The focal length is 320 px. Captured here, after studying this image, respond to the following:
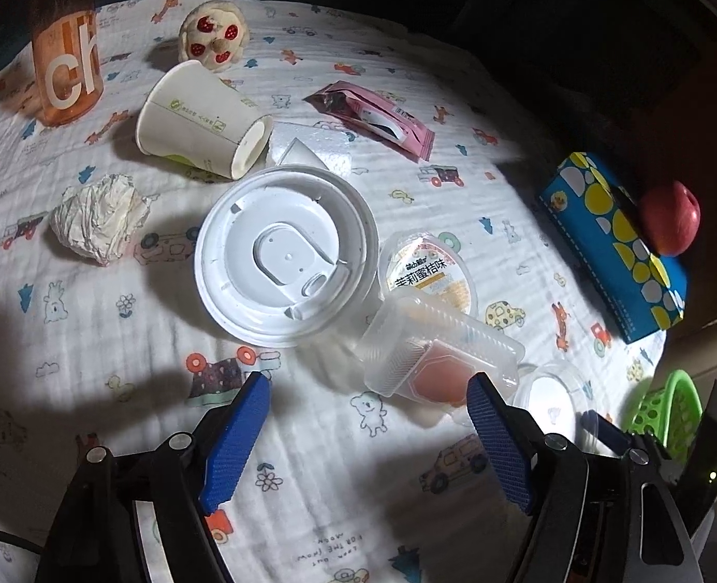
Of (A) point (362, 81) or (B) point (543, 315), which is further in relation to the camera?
(A) point (362, 81)

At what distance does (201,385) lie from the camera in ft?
0.480

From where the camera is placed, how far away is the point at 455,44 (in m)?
0.551

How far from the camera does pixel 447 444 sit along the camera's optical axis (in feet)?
0.566

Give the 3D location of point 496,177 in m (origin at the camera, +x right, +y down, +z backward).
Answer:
(0.156, -0.129, -0.322)

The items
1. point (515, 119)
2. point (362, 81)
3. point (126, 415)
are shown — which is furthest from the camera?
point (515, 119)

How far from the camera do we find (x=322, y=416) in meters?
0.160

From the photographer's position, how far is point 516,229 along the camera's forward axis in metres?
0.289

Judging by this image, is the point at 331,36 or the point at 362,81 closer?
the point at 362,81

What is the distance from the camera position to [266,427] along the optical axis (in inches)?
5.84

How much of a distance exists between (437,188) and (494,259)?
0.268 ft

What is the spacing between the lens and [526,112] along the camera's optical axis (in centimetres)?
49.8

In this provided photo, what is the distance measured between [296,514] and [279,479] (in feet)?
0.070

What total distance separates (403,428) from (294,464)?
65 millimetres

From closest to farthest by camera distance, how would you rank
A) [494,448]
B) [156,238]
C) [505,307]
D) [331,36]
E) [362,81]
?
[494,448], [156,238], [505,307], [362,81], [331,36]

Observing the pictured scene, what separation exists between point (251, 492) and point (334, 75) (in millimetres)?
406

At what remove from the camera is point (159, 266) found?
0.165m

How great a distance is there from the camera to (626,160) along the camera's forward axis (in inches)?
12.35

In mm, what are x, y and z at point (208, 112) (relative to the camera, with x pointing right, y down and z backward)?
(-96, -113, -163)

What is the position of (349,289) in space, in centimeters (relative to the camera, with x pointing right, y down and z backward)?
(-0.5, -0.1, -18.1)

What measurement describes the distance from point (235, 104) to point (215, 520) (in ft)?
0.784

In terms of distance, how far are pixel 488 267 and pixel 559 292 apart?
93mm

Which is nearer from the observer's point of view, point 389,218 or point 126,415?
point 126,415
